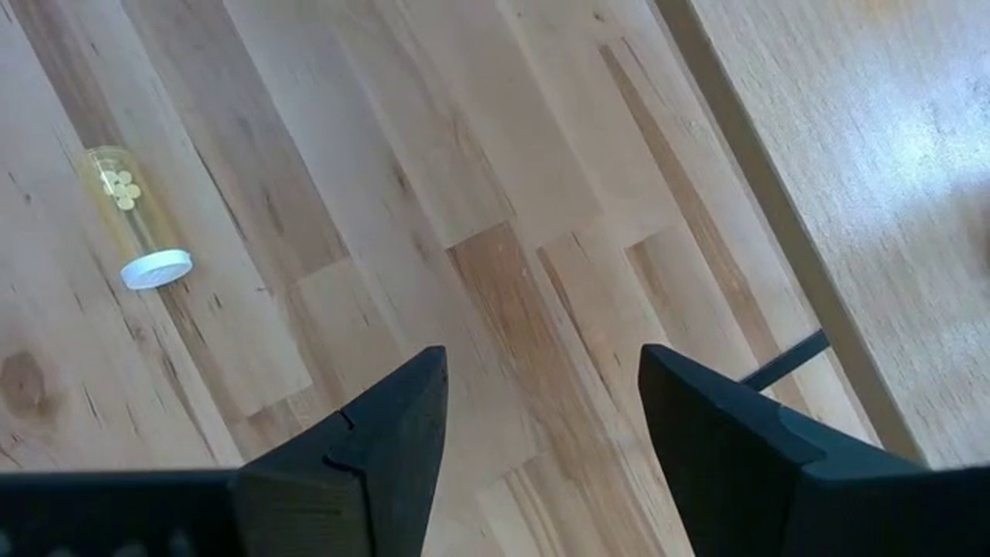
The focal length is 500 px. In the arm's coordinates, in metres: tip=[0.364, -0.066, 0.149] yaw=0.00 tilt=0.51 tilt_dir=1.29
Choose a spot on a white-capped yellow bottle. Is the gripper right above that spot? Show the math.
White-capped yellow bottle: pixel (157, 257)
Spot straight below the gripper: (479, 353)
Error right in the picture ≈ -0.147 m
Error up in the picture ≈ 0.043 m
Picture right, in the arm's axes = (cos(yaw), sin(yaw)) = (cos(0.00), sin(0.00)) = (1.000, 0.000)
Picture up, in the arm's axes = (-sin(yaw), cos(yaw)) = (0.000, 1.000)
Move = error right · picture right + error up · picture up = -0.147 · (1.000, 0.000) + 0.043 · (0.000, 1.000) = (-0.147, 0.043) m
New position = tip + move = (0.364, -0.066) + (-0.147, 0.043) = (0.217, -0.023) m
Length of the move = √((-0.147)² + 0.043²) = 0.153 m
Lined up (within 0.02 m)? 0.153 ≥ 0.02, so no
